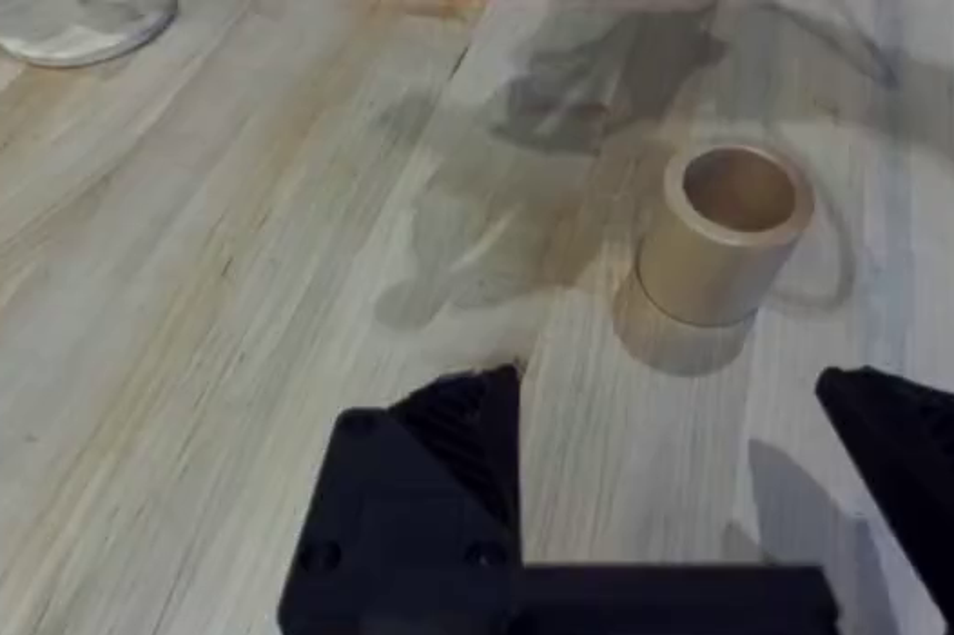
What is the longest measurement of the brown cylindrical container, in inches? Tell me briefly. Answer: Looks like 3.0 in.
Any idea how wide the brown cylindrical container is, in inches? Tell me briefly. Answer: The brown cylindrical container: about 2.0 in.
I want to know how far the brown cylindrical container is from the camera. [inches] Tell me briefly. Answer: Maybe 11.2 in.
